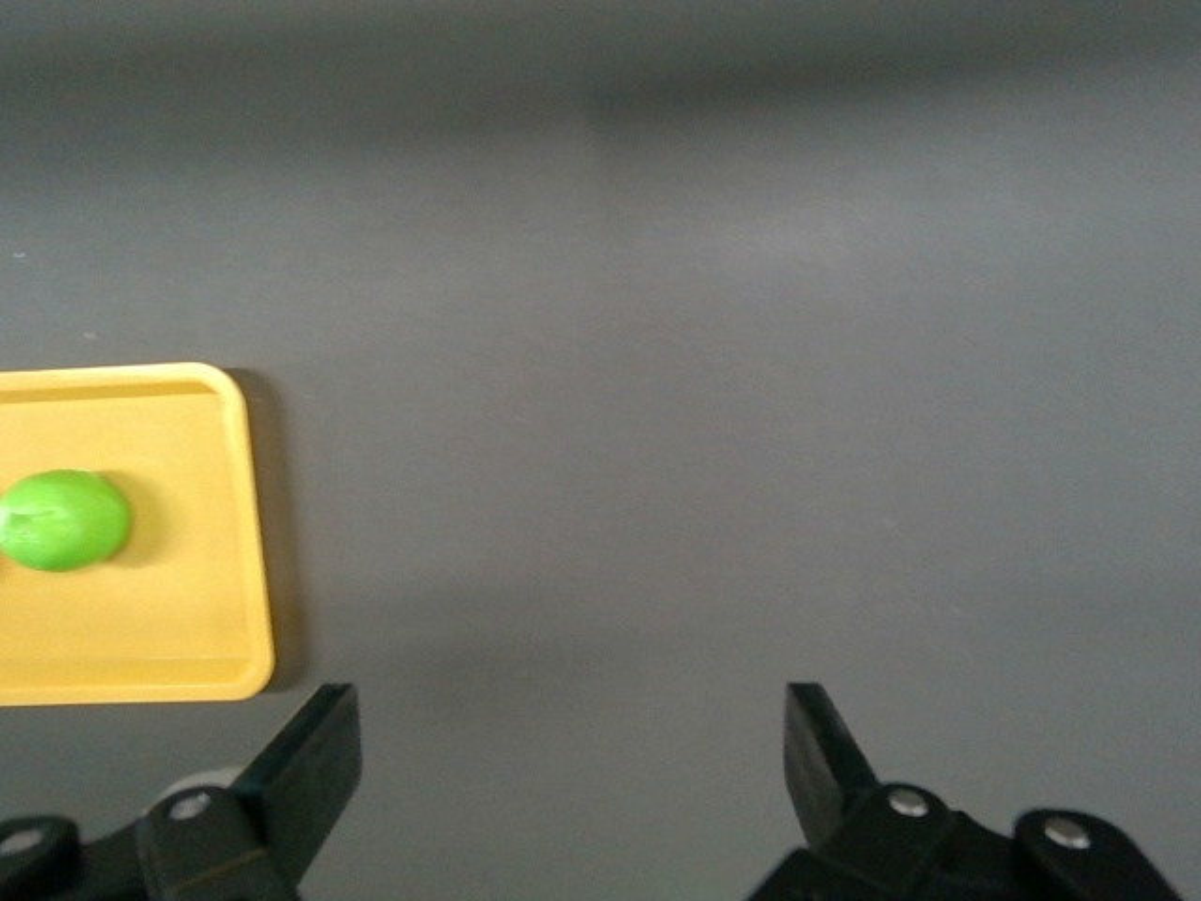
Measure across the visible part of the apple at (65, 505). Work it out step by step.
Actual size ≈ 7.6 cm
Endpoints: (65, 470), (65, 571)
Size in the image = 571 − 470 = 101 px
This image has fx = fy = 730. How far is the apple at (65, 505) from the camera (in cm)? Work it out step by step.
Distance from the camera = focal length × actual size ÷ size in the image = 730 × 7.6 ÷ 101 = 54.9 cm
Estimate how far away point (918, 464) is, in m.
0.542
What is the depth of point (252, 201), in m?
0.545
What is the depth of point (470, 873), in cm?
60.3
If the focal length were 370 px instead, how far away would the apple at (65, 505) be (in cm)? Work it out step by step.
Distance from the camera = focal length × actual size ÷ size in the image = 370 × 7.6 ÷ 101 = 27.8 cm
